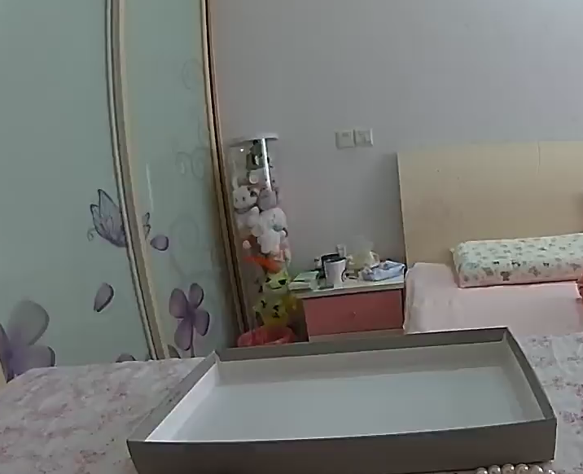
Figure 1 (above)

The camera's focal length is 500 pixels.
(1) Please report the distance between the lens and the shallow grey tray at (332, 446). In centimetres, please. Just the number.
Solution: 32
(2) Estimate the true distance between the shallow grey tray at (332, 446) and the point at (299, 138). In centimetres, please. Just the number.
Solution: 228
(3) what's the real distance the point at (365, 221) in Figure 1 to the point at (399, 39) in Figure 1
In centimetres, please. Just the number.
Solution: 95
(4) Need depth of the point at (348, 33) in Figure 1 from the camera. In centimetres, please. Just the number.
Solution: 239
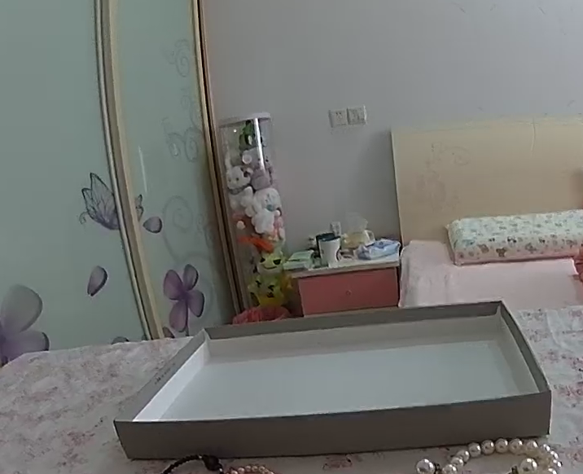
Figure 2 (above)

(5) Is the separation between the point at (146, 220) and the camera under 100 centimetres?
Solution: No
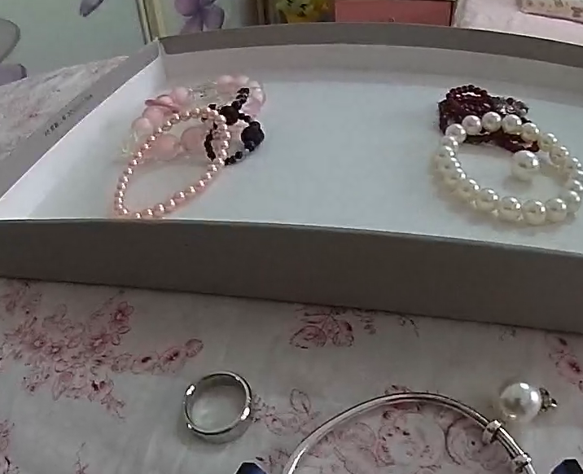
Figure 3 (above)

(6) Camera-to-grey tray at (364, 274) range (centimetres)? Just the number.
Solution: 15
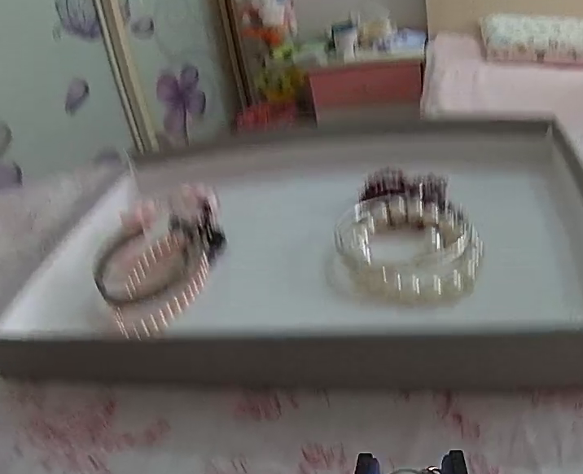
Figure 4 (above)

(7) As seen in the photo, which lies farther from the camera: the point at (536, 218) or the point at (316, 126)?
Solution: point at (316, 126)
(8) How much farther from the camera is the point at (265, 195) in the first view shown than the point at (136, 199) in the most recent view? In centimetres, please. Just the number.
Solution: 197
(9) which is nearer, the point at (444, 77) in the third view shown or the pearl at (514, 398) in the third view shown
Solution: pearl at (514, 398) in the third view shown
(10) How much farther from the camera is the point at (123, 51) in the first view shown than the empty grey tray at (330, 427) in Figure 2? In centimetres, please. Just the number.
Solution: 142
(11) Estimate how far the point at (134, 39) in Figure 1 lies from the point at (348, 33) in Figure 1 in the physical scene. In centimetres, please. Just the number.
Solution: 107
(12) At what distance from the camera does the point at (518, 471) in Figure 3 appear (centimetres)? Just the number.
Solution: 11
